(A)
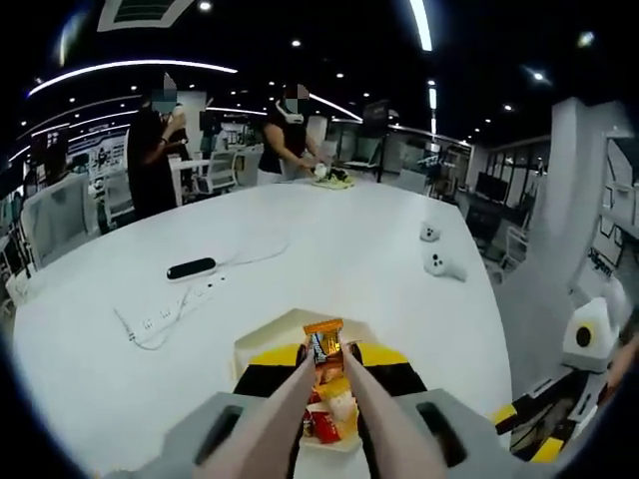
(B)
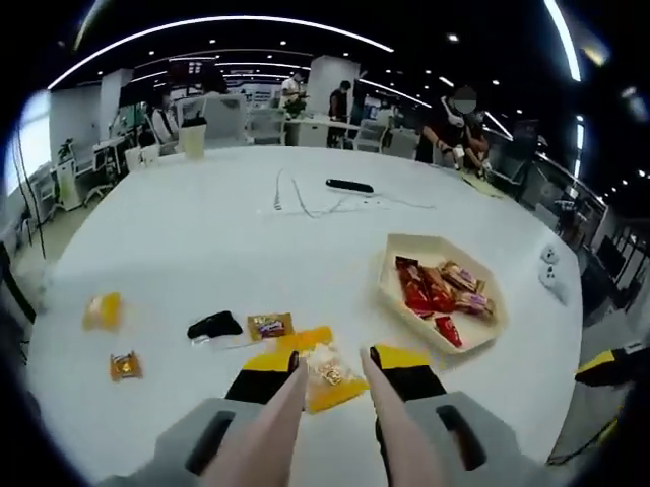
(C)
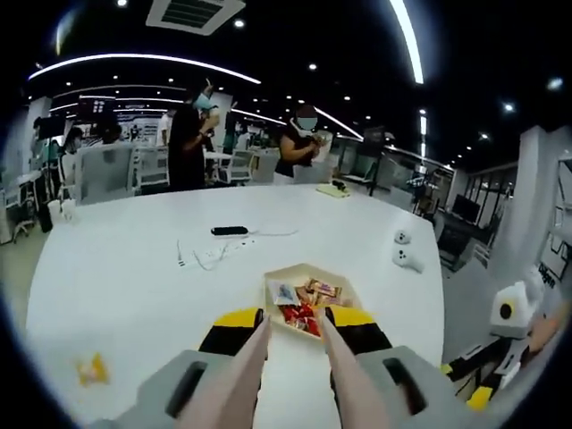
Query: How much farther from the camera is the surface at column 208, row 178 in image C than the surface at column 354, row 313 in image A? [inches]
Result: 105.3 in
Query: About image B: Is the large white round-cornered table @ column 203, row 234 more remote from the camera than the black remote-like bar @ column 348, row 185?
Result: No
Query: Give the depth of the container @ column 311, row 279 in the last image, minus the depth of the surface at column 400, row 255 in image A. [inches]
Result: -6.4 in
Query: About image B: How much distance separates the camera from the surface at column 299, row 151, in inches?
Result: 31.0 in
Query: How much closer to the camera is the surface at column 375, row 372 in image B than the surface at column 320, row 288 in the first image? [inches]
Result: 13.2 in
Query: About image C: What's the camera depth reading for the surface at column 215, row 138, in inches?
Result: 153.3 in
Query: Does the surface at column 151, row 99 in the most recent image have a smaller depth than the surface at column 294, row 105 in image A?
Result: No
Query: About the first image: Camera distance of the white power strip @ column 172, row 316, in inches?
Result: 11.0 in
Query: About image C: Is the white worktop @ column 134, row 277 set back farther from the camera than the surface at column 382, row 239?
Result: No
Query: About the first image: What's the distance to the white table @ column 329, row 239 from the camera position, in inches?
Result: 24.3 in
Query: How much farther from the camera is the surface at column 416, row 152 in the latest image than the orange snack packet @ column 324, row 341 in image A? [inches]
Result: 171.1 in
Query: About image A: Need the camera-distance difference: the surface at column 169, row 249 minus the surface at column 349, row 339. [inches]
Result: 7.0 in
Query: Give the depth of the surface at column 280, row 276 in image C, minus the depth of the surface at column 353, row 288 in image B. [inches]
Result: 5.9 in
